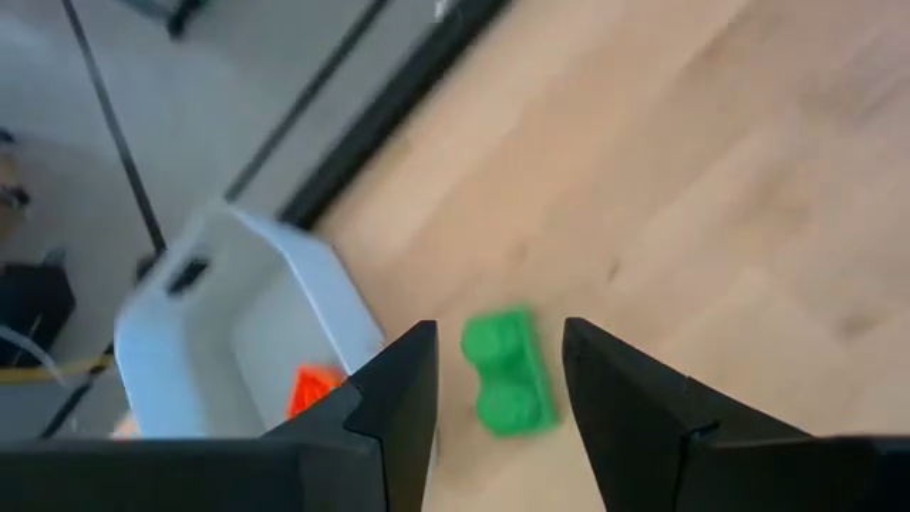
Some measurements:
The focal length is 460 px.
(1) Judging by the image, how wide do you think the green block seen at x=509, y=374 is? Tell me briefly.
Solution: Just about 34 mm.
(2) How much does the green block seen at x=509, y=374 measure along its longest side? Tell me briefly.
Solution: Approximately 60 mm.
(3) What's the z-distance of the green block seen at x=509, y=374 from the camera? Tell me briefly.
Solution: Around 223 mm.
